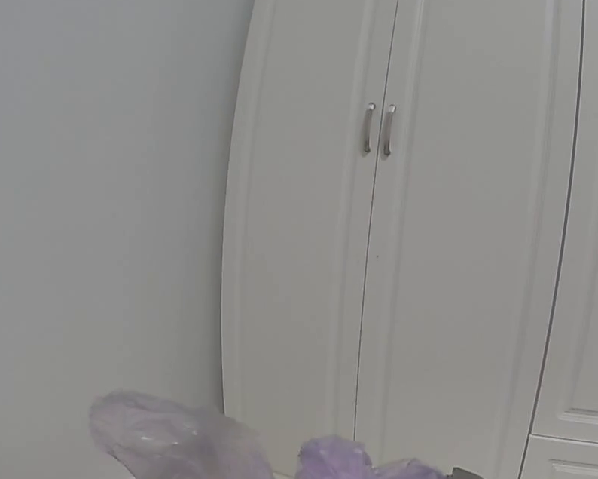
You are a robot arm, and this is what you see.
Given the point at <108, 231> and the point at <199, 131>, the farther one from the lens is the point at <199, 131>.
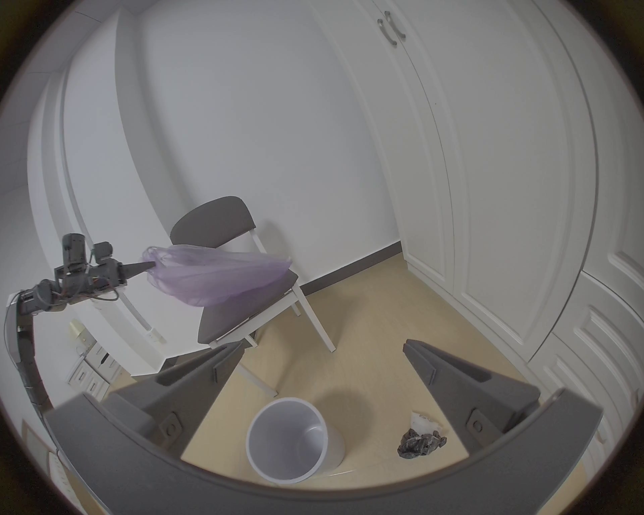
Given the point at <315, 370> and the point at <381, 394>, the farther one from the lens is the point at <315, 370>.
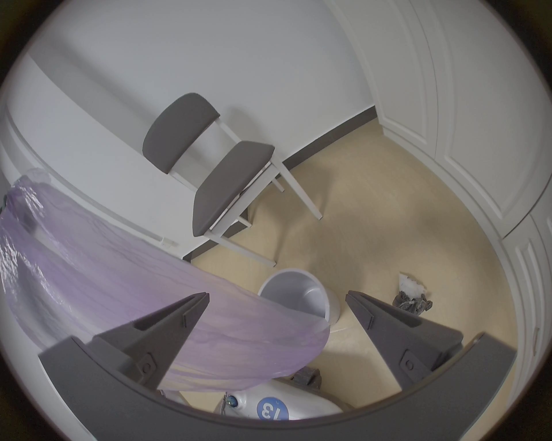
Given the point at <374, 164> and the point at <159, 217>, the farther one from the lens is the point at <159, 217>.
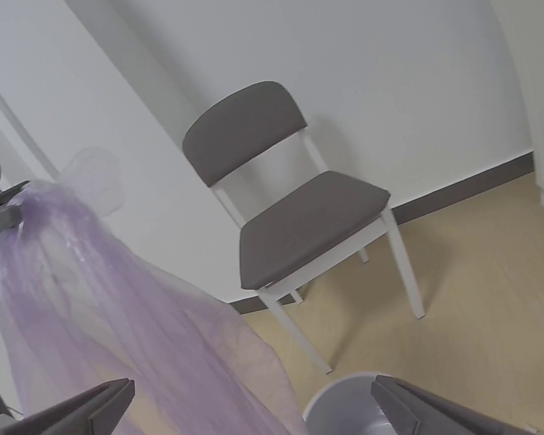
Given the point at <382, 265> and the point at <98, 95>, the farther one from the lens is the point at <382, 265>.
